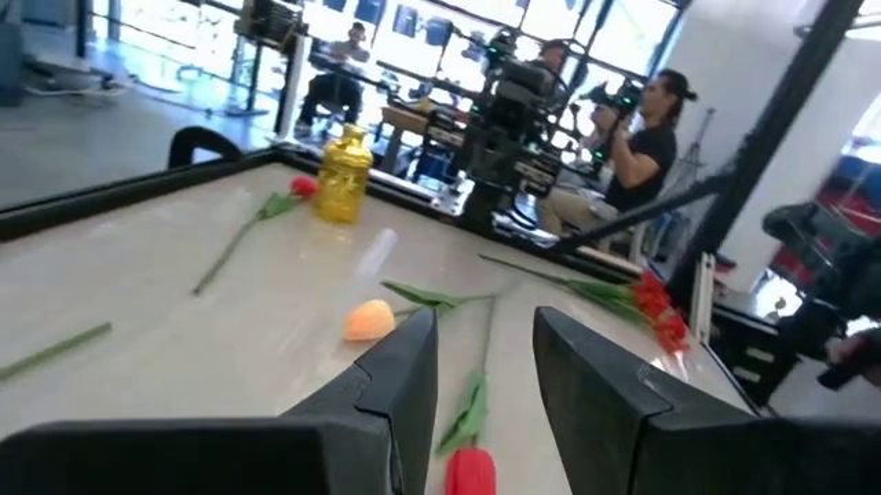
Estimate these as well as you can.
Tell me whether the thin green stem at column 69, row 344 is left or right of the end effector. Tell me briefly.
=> Left, as far as I can tell.
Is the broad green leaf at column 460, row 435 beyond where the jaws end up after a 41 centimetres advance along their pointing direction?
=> no
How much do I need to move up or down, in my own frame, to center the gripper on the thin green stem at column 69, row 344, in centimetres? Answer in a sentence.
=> Move 9.9 centimetres down.
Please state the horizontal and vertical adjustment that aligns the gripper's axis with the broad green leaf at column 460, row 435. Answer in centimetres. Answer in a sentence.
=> Move 0.1 centimetres right and 18.2 centimetres down.
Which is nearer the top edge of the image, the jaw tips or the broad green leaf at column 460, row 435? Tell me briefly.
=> The jaw tips are nearer the top of the image than the broad green leaf at column 460, row 435.
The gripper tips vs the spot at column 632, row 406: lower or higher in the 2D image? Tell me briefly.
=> In the 2D image, the gripper tips appear higher than the spot at column 632, row 406.
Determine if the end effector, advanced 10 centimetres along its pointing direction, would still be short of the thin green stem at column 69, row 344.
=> yes
